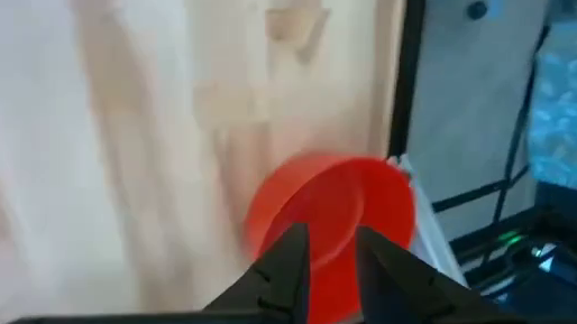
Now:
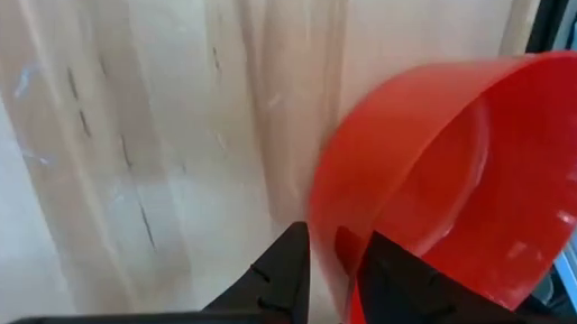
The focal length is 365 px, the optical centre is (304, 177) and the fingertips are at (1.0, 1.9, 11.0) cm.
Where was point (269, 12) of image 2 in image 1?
[230, 141]
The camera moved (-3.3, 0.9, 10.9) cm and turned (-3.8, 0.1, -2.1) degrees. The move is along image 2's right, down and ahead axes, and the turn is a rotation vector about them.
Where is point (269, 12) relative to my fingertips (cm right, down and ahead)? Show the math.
Match in image 1: (230, 141)
Lens distortion: small
With the camera's turn undone = (230, 141) rotated by (3.8, -0.1, 2.1) degrees = (230, 114)
Shift in y = 114 - 12 = 102 px
Pixels from centre = 114 - 177 = -63 px
Depth = (focal length * move down - pixels from centre * move ahead) / shift = (365 * 0.9 - (-63) * 10.9) / 102 = (328.5 - (-686.7)) / 102 = 1015.2 / 102 = 10.0 cm
Right of the camera = (x - centre x) * depth / focal length = (269 - 304) * 10.0 / 365 = -1.0 cm
Down from the camera = (y - centre y) * depth / focal length = (12 - 177) * 10.0 / 365 = -4.5 cm
Offset = (right, down, depth) - fingertips = (-1.0, -4.5, 10.0) - (1.0, 1.9, 11.0) = (-2.0, -6.4, -1.0) cm
Would the fingertips close on that exact spot? no
